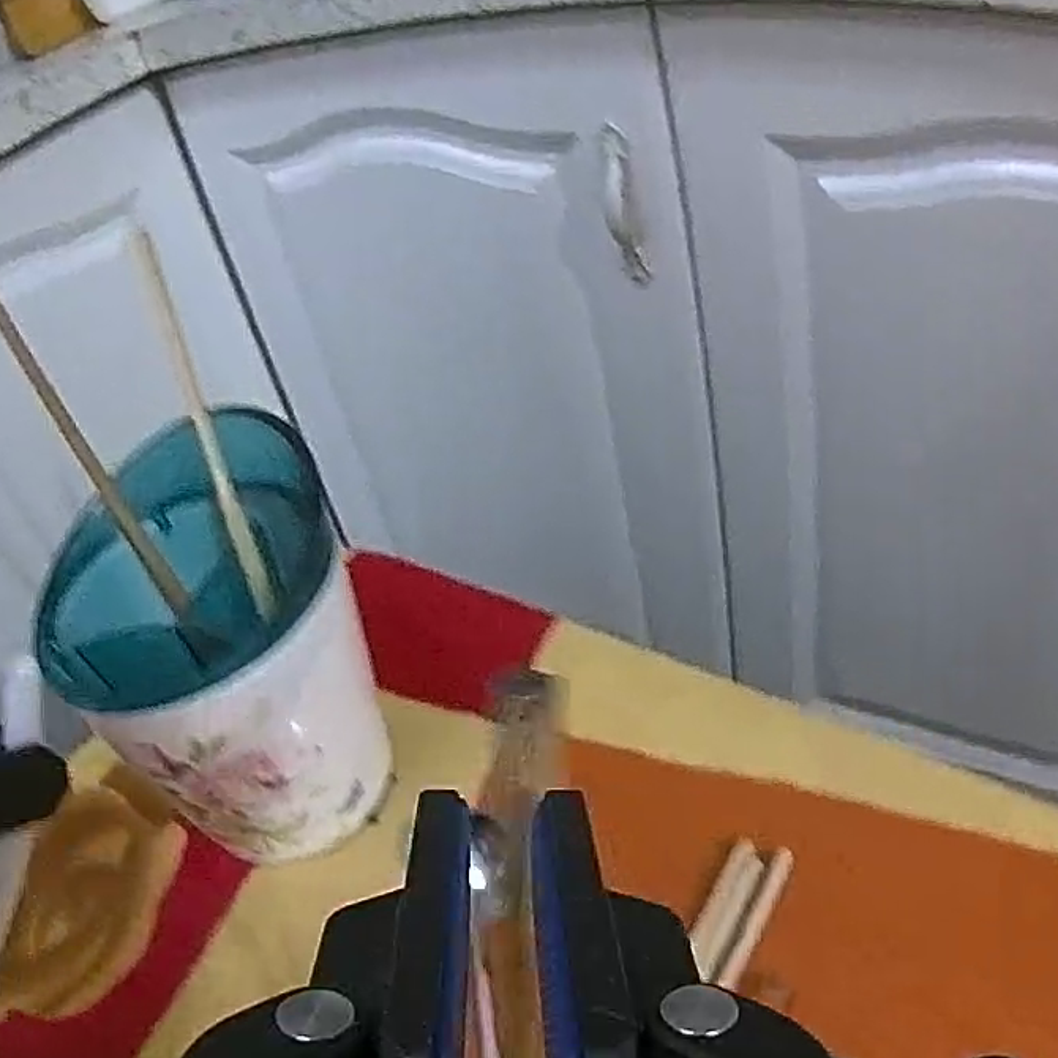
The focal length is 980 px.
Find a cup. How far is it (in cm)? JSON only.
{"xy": [253, 720], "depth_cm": 31.3}
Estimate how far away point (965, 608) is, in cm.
65.0
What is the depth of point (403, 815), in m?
0.387
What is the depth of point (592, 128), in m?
0.554
